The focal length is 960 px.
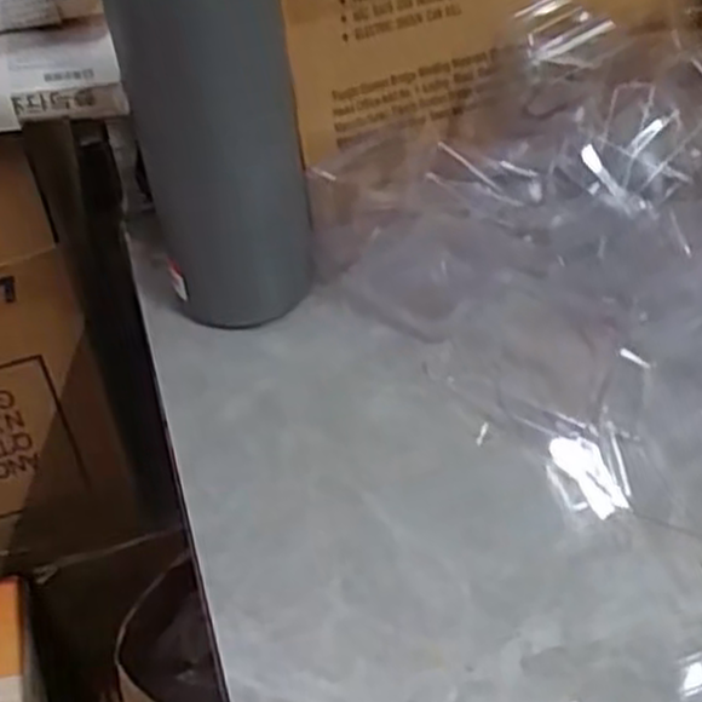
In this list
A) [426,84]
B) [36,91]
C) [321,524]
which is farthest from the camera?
[426,84]

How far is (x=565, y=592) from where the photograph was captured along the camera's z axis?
406 mm

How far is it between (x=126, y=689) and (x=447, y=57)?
48.7 centimetres

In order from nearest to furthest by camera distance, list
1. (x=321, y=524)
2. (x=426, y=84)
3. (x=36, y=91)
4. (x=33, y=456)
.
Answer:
(x=321, y=524), (x=36, y=91), (x=426, y=84), (x=33, y=456)

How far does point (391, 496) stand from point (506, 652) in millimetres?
93

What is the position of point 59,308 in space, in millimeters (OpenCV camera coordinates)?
(-208, -31, 675)

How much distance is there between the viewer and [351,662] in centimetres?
38.7

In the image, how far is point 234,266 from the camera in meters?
0.533

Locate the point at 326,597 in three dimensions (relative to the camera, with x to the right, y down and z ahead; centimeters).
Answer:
(-1.1, 10.5, 41.2)

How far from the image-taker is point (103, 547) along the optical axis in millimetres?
851

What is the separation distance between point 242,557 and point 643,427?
20.0 cm

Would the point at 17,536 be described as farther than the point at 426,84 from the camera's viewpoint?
Yes

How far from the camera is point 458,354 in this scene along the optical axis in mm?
513

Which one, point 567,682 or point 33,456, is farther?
point 33,456

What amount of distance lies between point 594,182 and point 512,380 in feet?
0.380

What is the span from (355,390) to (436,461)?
6.4 cm

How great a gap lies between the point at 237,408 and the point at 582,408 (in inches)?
6.91

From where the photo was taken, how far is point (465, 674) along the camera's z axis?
1.252 feet

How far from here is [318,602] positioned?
0.410 metres

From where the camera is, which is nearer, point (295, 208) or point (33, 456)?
point (295, 208)

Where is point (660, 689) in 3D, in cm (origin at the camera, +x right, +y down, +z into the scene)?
(11.7, 12.8, 37.0)

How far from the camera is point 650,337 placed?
495 mm

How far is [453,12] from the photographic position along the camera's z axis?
1.806ft
